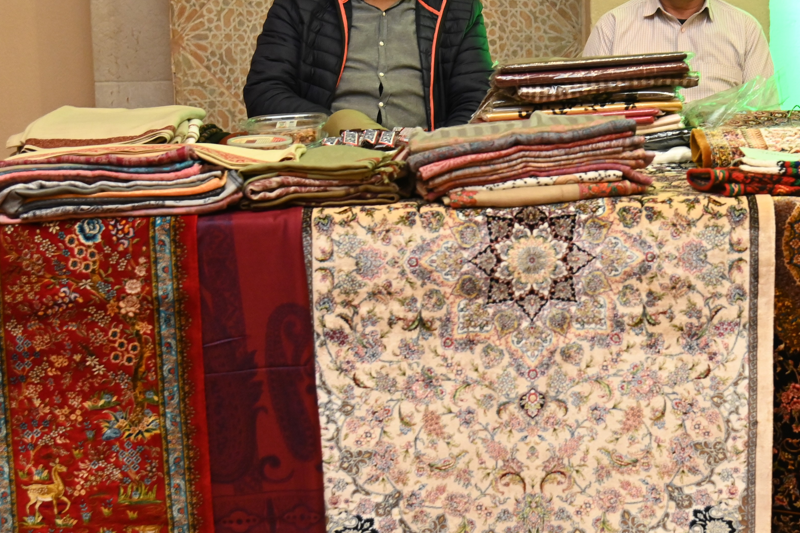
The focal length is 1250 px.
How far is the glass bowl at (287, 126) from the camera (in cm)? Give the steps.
Edge pixels: (243, 128), (323, 128)
True size ≈ 19.1 cm
Apparent size = 323 - 243 = 80 px
Depth = focal length * true size / apparent size = 1250 * 19.1 / 80 = 298.4 cm
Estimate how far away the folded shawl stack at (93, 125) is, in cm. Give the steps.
Edge pixels: (16, 134), (200, 123)
True size ≈ 37.2 cm
Apparent size = sqrt((200 - 16)^2 + (134 - 123)^2) = 184 px
Depth = focal length * true size / apparent size = 1250 * 37.2 / 184 = 252.7 cm
